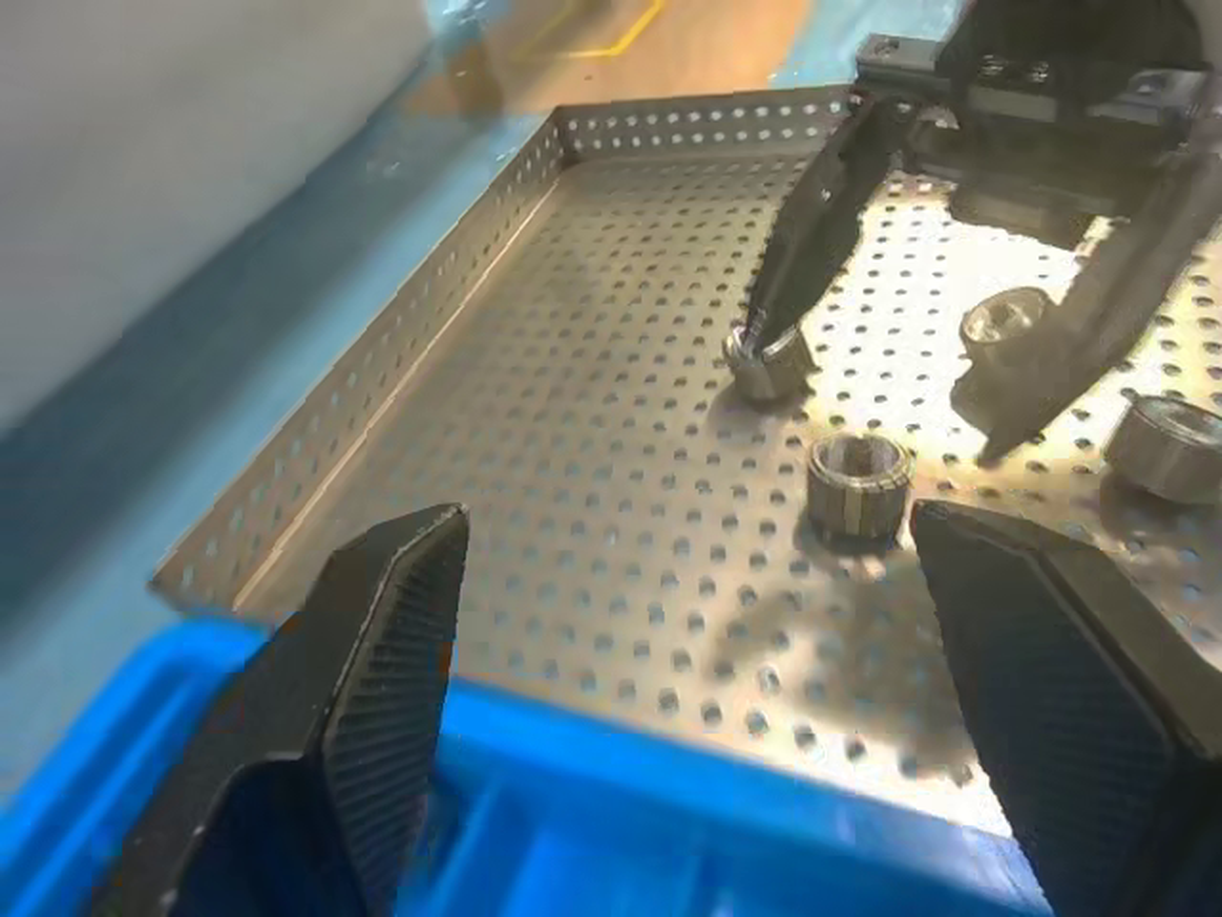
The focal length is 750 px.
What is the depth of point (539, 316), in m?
0.41
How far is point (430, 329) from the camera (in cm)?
41.7
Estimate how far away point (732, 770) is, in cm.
16.4
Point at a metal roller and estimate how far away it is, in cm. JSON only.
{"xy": [860, 476], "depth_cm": 27.5}
